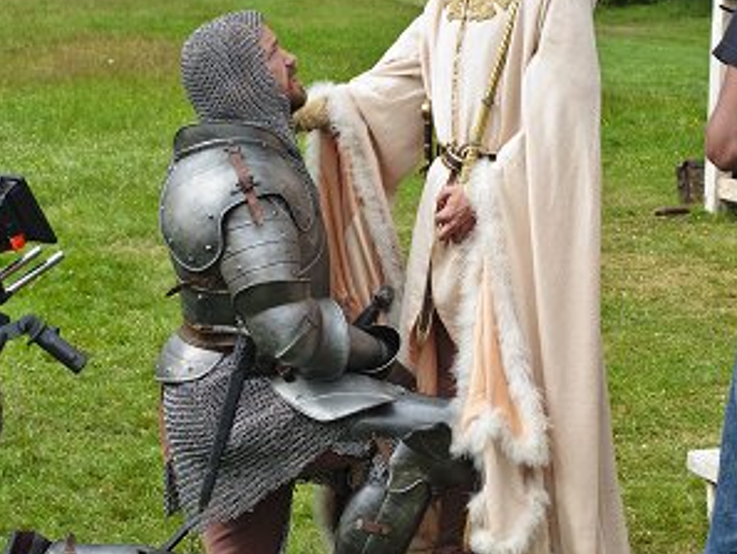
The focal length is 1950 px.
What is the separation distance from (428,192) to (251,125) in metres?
0.57

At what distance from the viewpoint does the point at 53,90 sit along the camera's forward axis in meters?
19.4

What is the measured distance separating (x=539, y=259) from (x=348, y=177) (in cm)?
77

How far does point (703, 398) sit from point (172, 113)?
9.99 meters

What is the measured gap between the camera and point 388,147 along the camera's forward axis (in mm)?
5909

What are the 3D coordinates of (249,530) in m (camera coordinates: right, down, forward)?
(-0.34, 0.73, 5.67)

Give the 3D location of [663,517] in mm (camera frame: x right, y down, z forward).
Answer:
(977, 796, 6547)

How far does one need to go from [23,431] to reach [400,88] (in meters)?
2.93

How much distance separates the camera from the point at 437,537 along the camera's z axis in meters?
5.78

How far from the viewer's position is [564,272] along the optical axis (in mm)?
5334

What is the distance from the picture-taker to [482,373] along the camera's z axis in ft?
17.5

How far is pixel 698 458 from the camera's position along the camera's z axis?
5.94 m

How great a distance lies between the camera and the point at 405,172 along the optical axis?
19.2ft

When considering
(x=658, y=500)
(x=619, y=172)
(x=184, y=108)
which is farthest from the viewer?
(x=184, y=108)

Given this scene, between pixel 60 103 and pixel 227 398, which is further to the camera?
pixel 60 103

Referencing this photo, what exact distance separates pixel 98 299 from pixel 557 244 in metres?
5.77

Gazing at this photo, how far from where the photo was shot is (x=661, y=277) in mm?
10899

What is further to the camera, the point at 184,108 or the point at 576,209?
the point at 184,108

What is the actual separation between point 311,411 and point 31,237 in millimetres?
939

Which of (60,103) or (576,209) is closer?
(576,209)

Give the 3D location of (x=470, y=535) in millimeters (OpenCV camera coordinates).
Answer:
(274, 696, 5322)

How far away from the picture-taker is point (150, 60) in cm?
2140

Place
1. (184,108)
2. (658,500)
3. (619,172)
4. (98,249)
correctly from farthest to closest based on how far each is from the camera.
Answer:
(184,108), (619,172), (98,249), (658,500)
